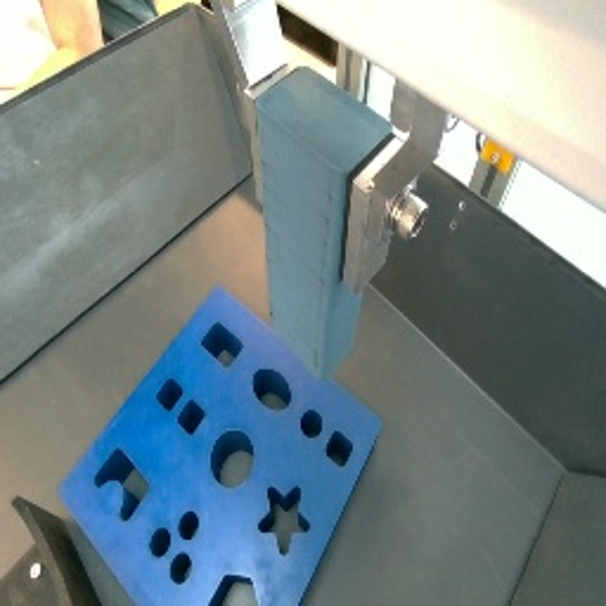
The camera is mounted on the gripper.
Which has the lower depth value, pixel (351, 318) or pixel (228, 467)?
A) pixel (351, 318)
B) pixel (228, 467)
A
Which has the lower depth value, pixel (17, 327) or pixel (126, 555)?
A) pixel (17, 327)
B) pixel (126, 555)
B
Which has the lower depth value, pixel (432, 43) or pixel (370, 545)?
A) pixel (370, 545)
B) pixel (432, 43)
B
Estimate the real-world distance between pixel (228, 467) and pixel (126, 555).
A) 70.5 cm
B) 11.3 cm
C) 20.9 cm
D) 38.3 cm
B
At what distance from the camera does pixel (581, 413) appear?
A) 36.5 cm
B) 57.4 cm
A
